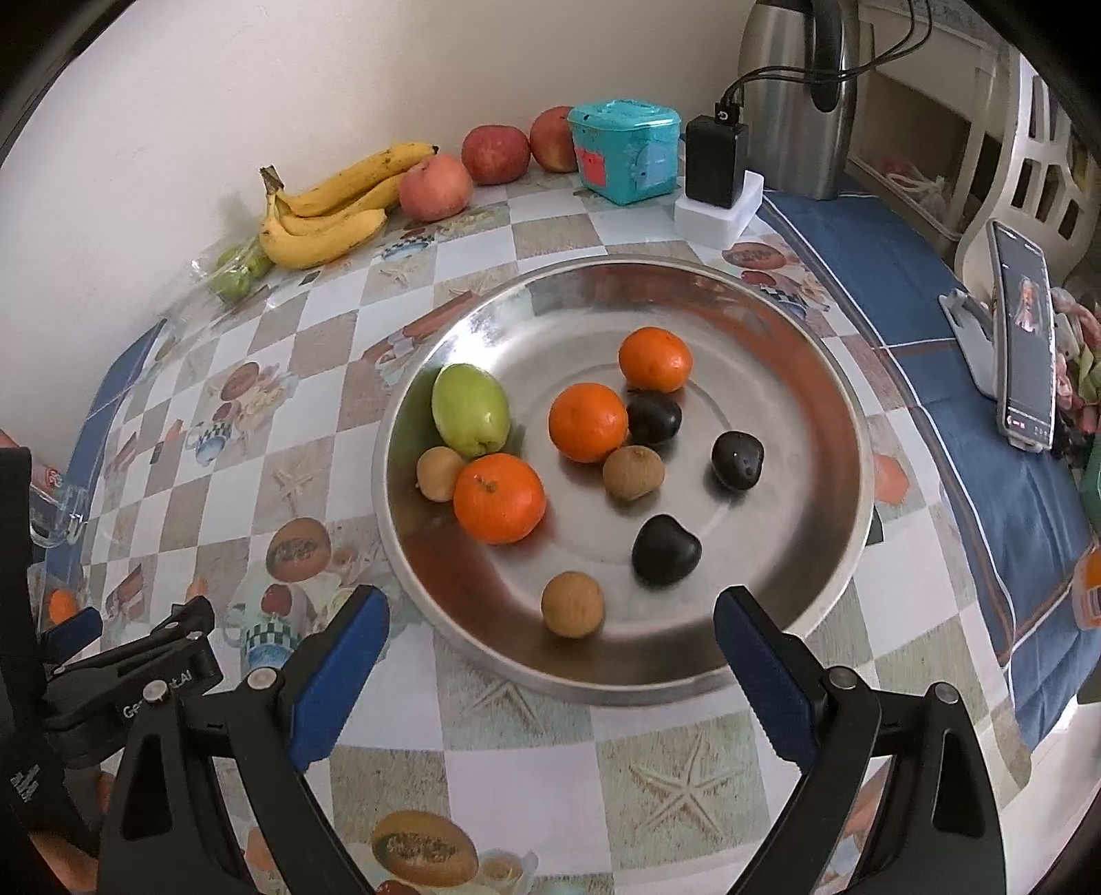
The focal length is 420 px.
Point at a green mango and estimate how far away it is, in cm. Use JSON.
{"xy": [470, 409], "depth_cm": 19.2}
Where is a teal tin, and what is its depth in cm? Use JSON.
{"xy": [622, 148], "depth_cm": 25.9}
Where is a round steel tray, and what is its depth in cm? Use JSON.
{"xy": [846, 441], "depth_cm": 15.9}
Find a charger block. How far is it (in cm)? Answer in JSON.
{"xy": [717, 186], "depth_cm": 23.4}
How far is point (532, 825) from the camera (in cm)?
13.1
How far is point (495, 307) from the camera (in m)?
0.23
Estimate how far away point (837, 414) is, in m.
0.17
